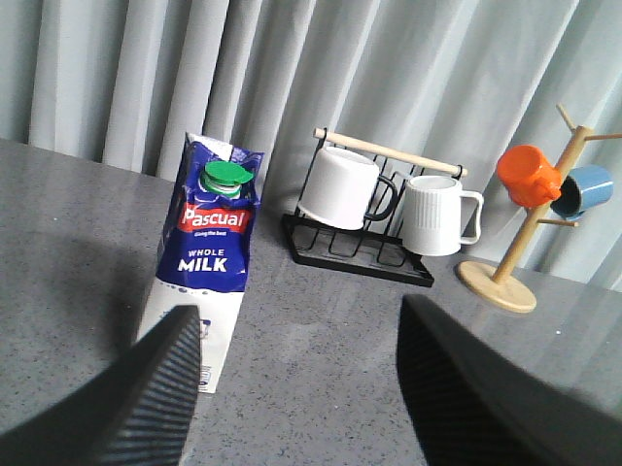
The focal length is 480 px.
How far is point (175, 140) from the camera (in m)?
0.761
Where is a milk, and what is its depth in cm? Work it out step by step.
Pixel: (215, 256)
Edges: (158, 252), (248, 276)
Size in pixels = √((248 − 158)² + (276 − 252)²) = 93 px
Actual size ≈ 6.8 cm
Depth = focal length × actual size / size in pixels = 480 × 6.8 / 93 = 35.1 cm
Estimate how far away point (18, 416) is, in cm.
33.4
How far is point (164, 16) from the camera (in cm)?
70.1
